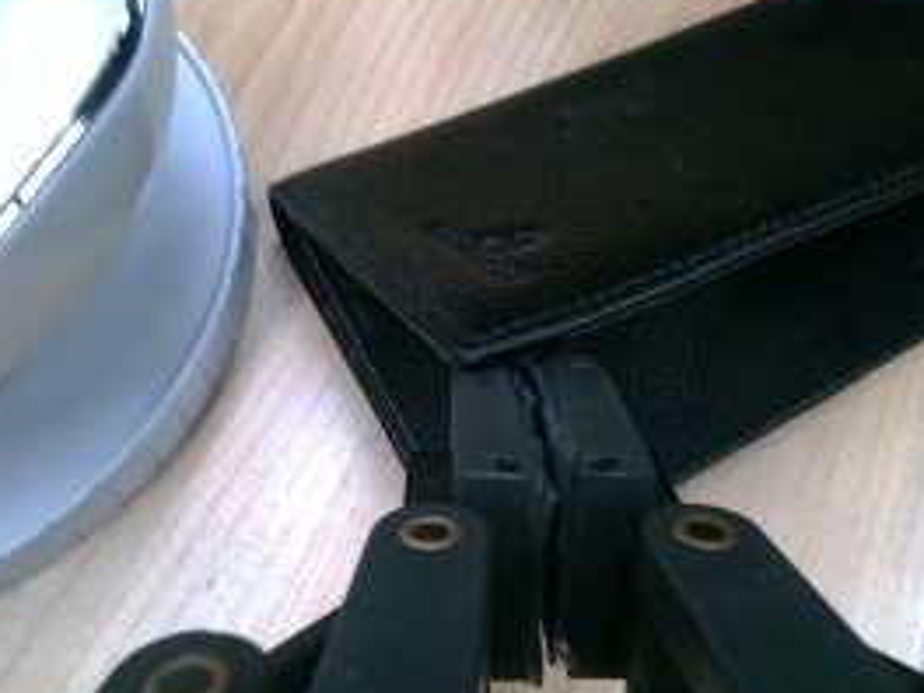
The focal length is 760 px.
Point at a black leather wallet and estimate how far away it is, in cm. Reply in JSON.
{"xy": [726, 215], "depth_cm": 11.0}
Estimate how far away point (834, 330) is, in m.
0.173
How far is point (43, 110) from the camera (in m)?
0.158
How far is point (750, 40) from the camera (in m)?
0.173
